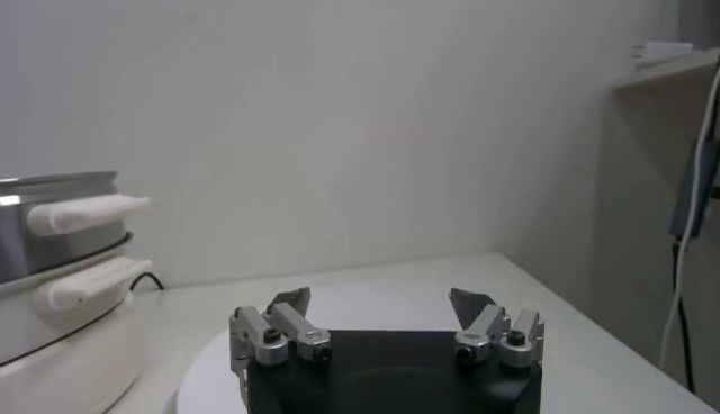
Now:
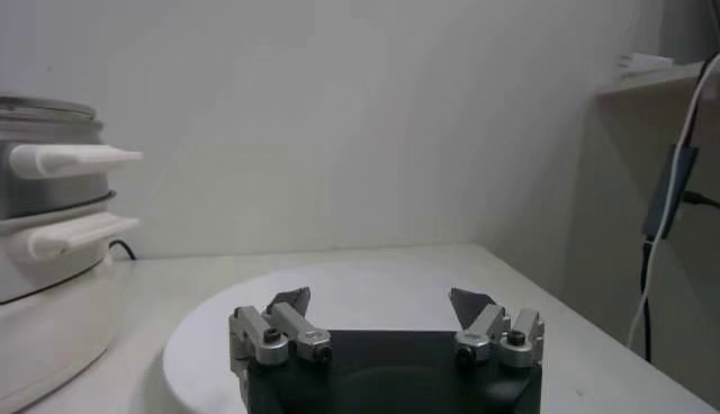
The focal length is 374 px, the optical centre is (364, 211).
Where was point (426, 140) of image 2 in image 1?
[436, 151]
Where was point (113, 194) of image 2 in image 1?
[130, 236]
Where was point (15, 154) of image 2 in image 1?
[31, 216]
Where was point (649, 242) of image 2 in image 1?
[678, 242]
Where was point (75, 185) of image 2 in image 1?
[91, 234]
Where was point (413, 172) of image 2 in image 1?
[425, 185]
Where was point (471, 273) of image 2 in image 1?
[490, 286]
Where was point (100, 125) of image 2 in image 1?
[114, 173]
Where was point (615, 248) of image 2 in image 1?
[647, 246]
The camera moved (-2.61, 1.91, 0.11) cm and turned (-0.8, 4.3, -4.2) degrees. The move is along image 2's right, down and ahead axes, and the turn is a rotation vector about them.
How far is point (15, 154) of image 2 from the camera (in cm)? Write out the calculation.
Match in image 1: (31, 216)
Lens distortion: small
Without the rotation = (31, 216) rotated by (0.8, -4.3, 4.2) degrees = (-22, 184)
Parallax in x = -22 - 15 = -37 px
Pixels from centre = -22 - 364 = -386 px
Depth = (focal length * move right - pixels from centre * move ahead) / parallax = (374 * (-2.61) - (-386) * 0.11) / (-37) = (-976.14 - (-42.46)) / (-37) = -933.68 / (-37) = 25.2 cm
